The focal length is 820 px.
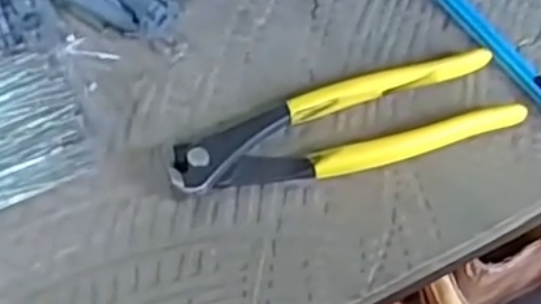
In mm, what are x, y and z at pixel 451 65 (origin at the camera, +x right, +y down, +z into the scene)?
(89, -42, 401)

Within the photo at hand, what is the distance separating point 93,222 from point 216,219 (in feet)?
0.176

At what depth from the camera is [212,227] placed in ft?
1.180

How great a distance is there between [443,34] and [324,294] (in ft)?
0.520

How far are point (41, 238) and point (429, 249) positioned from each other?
16.9 cm

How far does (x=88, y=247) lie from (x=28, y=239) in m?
0.027

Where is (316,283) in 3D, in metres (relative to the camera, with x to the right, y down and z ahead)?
(0.020, 0.056, 0.344)

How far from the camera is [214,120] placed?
39.0 centimetres

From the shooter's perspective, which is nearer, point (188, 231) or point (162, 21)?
point (188, 231)

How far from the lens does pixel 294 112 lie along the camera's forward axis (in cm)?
37.9

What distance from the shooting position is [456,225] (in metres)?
0.359

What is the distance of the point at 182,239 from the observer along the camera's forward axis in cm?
35.6

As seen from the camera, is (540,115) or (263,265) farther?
(540,115)

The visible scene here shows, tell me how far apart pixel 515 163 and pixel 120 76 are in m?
0.194

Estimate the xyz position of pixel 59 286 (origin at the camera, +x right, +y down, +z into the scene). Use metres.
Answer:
(-0.088, 0.057, 0.343)

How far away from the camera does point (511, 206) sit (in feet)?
1.198

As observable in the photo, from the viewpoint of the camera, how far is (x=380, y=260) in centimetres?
35.1

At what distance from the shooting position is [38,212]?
365 millimetres

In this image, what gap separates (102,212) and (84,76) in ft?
0.250

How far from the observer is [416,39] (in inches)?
16.58

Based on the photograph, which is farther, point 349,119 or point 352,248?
point 349,119
